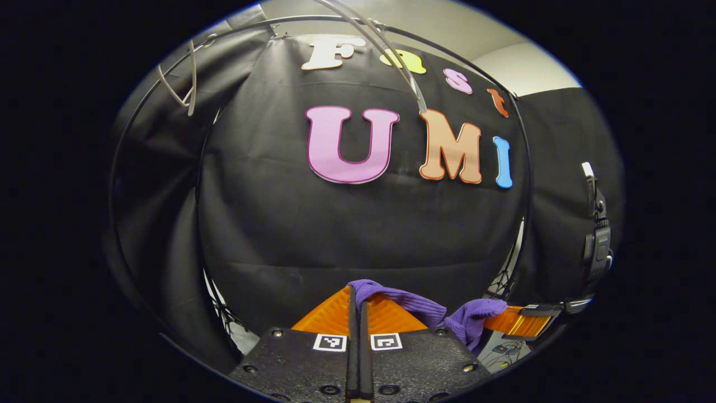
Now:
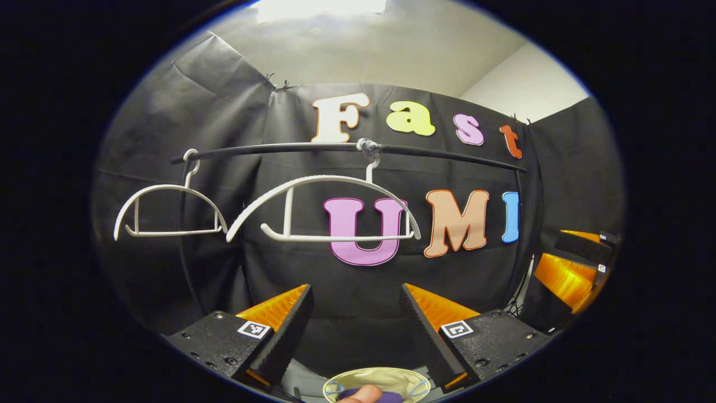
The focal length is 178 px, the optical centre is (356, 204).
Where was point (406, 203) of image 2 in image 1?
[399, 116]
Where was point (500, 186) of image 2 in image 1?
[491, 131]
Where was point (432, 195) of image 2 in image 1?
[426, 112]
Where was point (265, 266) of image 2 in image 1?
[225, 183]
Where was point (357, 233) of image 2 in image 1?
[341, 142]
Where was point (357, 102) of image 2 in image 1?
[353, 43]
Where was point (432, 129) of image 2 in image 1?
[423, 70]
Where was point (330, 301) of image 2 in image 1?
[300, 233]
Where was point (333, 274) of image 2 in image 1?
[307, 192]
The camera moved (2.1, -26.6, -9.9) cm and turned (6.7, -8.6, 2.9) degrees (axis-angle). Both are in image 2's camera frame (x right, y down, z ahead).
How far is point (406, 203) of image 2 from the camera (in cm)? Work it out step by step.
Same point in image 1: (399, 116)
Lens distortion: too large to triangulate
Estimated depth: about 63.3 cm
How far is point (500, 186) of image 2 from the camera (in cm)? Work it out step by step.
Same point in image 1: (491, 131)
Lens distortion: too large to triangulate
Estimated depth: about 64.6 cm
